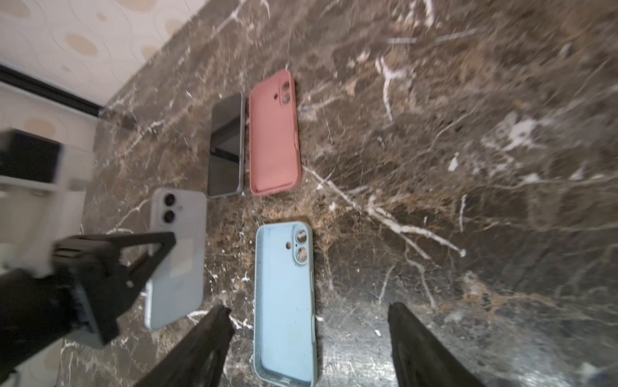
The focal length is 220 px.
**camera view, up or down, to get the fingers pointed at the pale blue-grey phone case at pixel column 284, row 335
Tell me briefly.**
Nudge it down.

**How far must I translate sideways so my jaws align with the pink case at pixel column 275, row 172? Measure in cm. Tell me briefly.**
Looks like 4.3 cm to the left.

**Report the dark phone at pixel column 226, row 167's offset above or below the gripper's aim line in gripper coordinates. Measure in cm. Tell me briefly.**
Move the gripper 2.2 cm down.

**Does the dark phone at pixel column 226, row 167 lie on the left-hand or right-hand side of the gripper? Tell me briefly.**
Left, I think.

